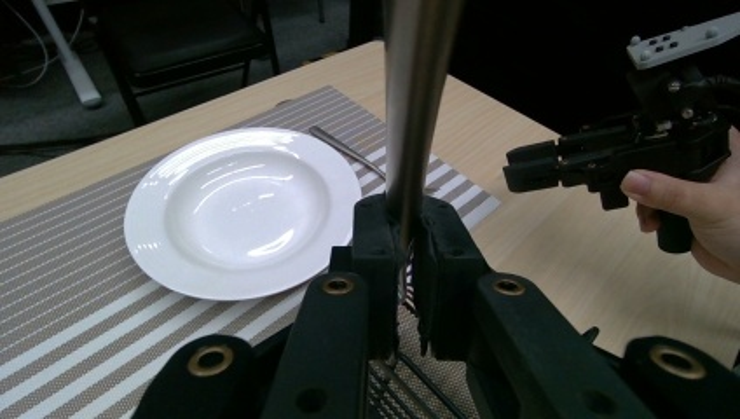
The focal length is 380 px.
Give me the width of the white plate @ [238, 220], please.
20.4 cm

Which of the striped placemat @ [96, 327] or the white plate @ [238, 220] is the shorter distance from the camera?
the striped placemat

